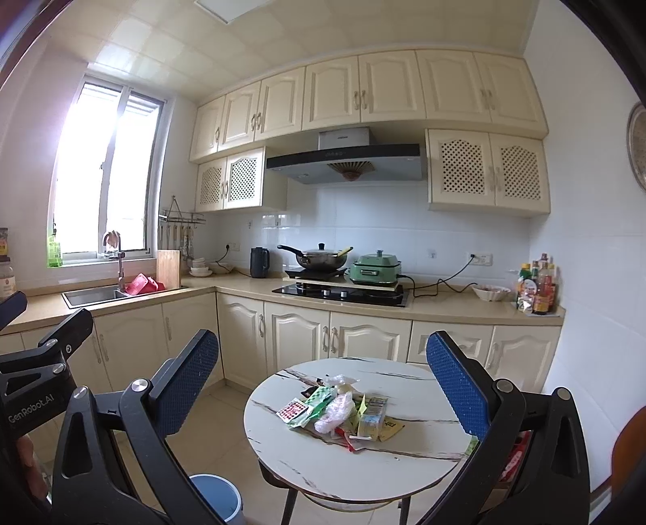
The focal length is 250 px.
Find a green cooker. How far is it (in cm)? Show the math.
Location: (378, 268)
Opposite edges: (352, 265), (400, 269)
Apparent span = √((400 − 352)² + (269 − 265)²) = 48 px
Actual span ≈ 26.7 cm
Depth = focal length × actual span / apparent span = 250 × 26.7 / 48 = 139.1 cm
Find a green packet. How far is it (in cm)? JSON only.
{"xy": [319, 400], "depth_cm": 52.7}
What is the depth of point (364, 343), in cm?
120.9
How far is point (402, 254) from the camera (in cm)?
167.2
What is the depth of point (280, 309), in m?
1.40
